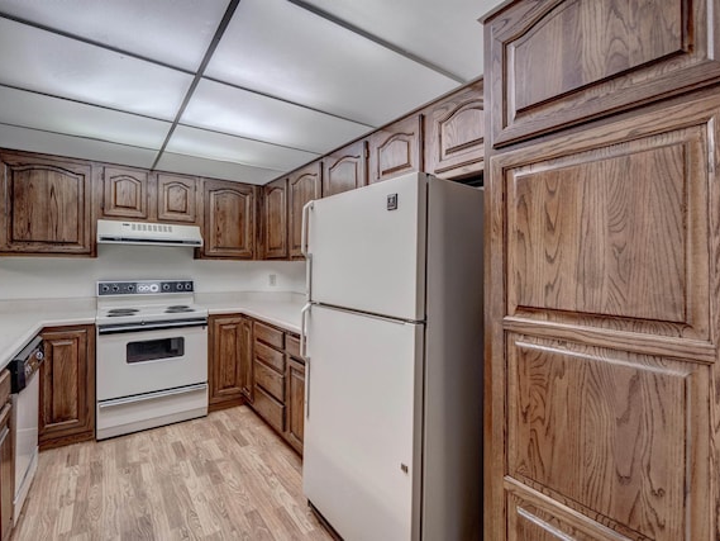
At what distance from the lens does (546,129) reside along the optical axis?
1019mm

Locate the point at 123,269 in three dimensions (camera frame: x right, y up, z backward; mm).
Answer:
(-2096, 11, -3194)

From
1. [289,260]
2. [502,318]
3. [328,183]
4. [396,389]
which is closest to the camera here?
[502,318]

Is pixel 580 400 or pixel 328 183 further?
pixel 328 183

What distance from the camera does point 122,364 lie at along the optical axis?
8.72 feet

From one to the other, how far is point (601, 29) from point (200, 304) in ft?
11.5

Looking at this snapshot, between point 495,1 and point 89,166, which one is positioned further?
point 89,166

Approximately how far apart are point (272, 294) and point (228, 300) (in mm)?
456

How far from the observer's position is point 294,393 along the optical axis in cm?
239

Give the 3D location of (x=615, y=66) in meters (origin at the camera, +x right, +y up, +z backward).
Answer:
(0.61, 0.48, -0.88)

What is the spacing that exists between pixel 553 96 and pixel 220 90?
1.42 meters

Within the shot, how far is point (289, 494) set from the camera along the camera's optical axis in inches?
81.4

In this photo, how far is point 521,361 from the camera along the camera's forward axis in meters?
1.08

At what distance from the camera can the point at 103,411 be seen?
2.60m

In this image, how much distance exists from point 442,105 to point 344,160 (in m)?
0.87

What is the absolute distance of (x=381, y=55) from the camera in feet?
4.69

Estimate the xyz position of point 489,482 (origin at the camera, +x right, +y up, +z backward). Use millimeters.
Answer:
(407, -669, -1170)

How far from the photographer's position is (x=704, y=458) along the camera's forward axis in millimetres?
760

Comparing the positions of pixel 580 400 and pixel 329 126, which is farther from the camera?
pixel 329 126

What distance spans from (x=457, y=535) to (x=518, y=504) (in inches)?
16.4

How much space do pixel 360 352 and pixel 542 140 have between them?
992 mm

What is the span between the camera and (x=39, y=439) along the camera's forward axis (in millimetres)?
2416

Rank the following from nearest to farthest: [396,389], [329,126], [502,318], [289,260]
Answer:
[502,318], [396,389], [329,126], [289,260]
